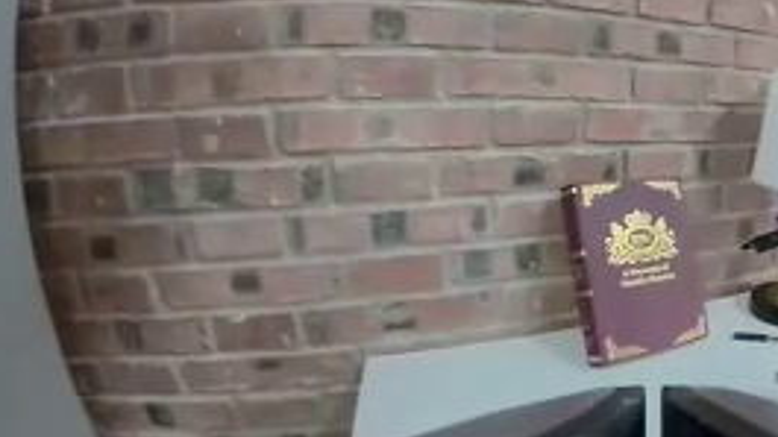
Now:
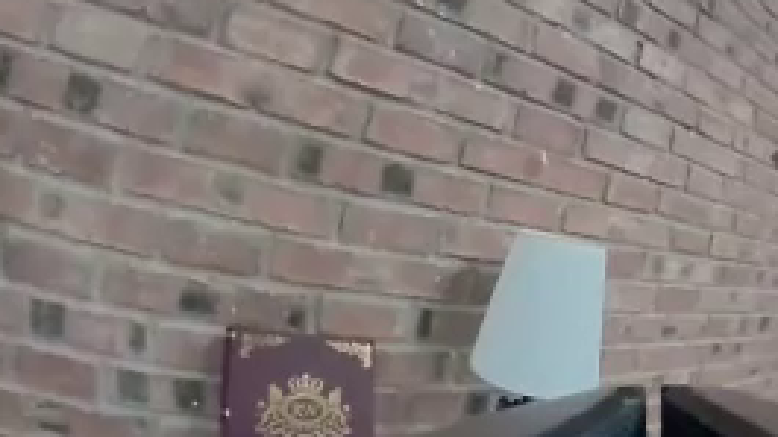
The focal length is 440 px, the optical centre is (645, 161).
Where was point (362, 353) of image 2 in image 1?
[673, 188]
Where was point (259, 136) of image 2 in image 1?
[557, 25]
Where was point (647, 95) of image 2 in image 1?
out of view
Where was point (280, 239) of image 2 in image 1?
[589, 107]
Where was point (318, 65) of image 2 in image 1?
out of view
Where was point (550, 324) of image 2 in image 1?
out of view
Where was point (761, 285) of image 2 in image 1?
out of view
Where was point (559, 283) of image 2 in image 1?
out of view
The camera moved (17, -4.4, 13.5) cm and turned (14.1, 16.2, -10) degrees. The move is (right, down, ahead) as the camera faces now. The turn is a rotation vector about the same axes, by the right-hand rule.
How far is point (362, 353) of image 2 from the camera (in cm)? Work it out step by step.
Same point in image 1: (673, 188)
Lens distortion: too large to triangulate
Depth ≈ 42.3 cm
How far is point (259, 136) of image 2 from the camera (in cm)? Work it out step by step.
Same point in image 1: (557, 25)
Lens distortion: too large to triangulate
Depth ≈ 38.4 cm
